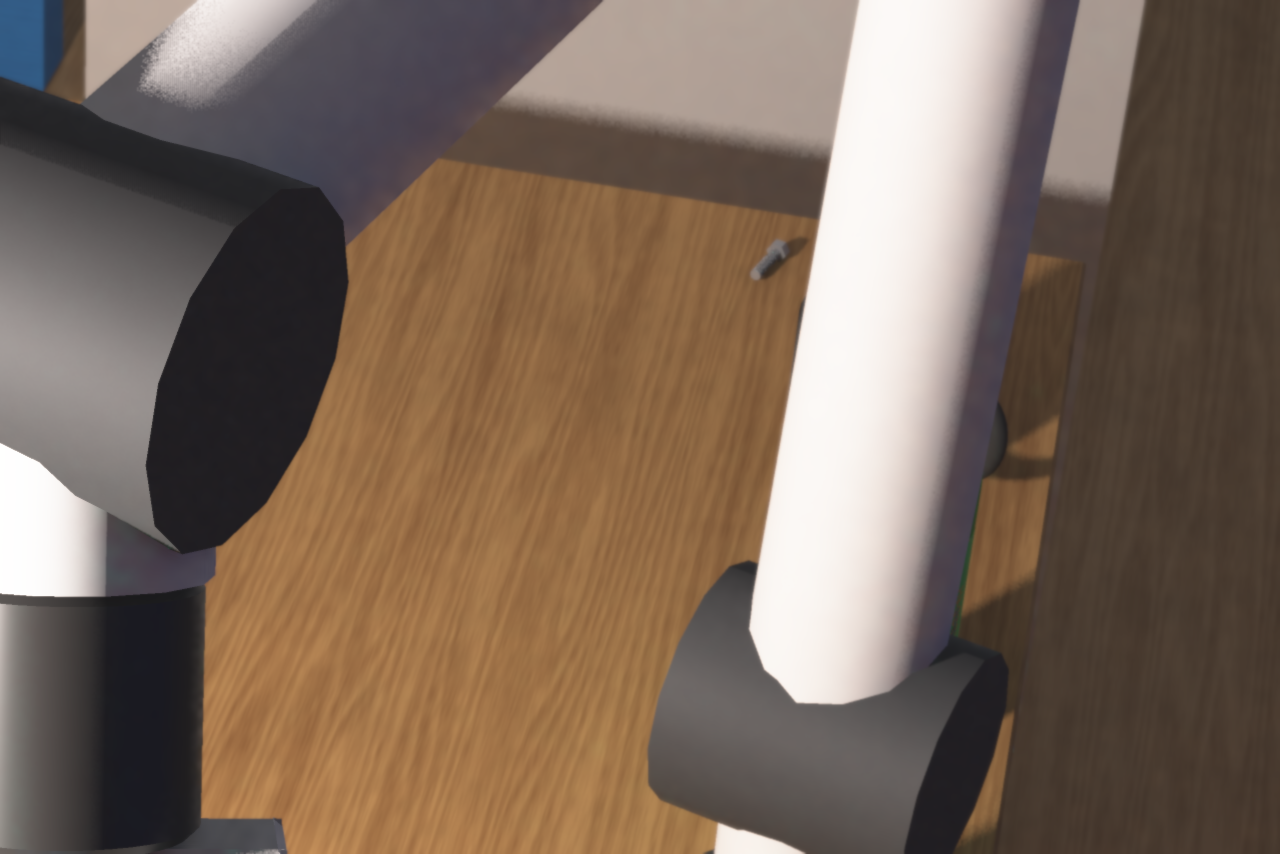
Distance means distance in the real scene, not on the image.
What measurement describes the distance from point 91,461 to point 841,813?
1.892 ft

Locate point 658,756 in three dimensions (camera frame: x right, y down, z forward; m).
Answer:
(0.007, 0.125, 1.569)

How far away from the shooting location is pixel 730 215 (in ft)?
7.067

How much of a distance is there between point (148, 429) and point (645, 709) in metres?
0.828

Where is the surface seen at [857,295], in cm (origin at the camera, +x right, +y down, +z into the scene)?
(7.7, -4.7, 146.7)

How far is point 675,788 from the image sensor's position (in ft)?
5.175

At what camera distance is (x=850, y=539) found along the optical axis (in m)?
1.507

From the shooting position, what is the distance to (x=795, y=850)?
5.176 ft

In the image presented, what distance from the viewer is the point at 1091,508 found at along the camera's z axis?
3.025 m

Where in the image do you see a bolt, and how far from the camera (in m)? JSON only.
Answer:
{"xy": [772, 256], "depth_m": 2.112}

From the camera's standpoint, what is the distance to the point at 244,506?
1.072 metres

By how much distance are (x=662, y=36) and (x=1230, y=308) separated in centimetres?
97.3

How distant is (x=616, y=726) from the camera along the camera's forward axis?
1.806 m

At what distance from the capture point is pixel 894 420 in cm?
148.1

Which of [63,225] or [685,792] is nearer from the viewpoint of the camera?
[63,225]

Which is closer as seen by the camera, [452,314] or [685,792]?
[685,792]

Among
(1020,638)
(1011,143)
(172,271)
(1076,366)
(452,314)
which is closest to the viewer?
(172,271)

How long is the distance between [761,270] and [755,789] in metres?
0.589
